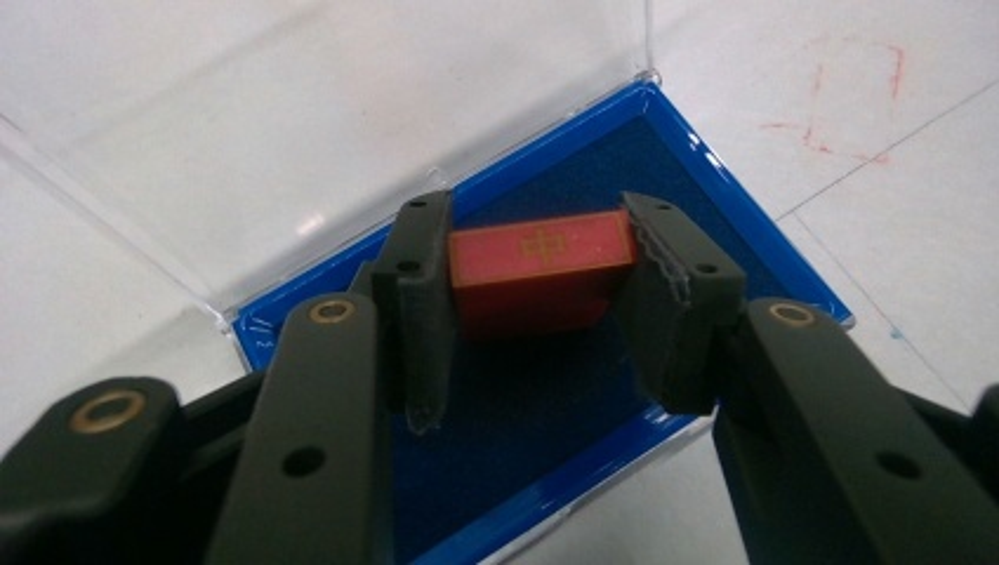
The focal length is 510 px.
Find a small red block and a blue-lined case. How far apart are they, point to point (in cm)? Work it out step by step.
Small red block: at (540, 269), depth ≈ 9.2 cm
Blue-lined case: at (708, 177), depth ≈ 13.6 cm
Offset across the image ≈ 5.5 cm
Depth offset = 13.6 - 9.2 = 4.4 cm
Distance = √(offset across the image² + depth offset²) = √(5.5² + 4.4²) = 7.0 cm
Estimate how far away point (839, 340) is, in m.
0.072
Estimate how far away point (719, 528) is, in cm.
12.6
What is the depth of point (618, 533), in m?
0.127
